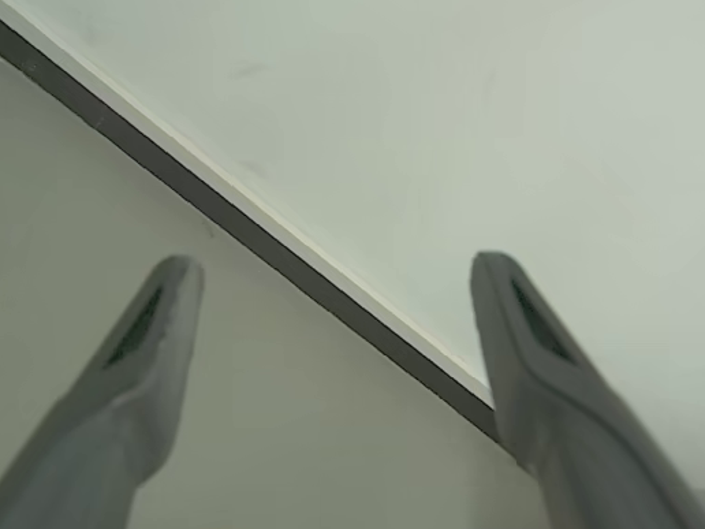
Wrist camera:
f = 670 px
Going by depth from the camera, is point (x=219, y=10) the nearer one relative to point (x=392, y=315)?
Options: No | Yes
Answer:
Yes
I'd like the distance from the camera to point (x=149, y=384).
Options: 18 centimeters | 8 centimeters
Answer:
8 centimeters
At what distance from the camera does point (x=649, y=308) appear?
Options: 144 centimeters | 84 centimeters | 49 centimeters
Answer:
84 centimeters
i need the depth for point (x=462, y=409)
Options: 97 centimeters | 160 centimeters
Answer:
97 centimeters
What's the camera's distance to point (x=163, y=151)?
Options: 81 centimeters | 19 centimeters | 39 centimeters
Answer:
81 centimeters
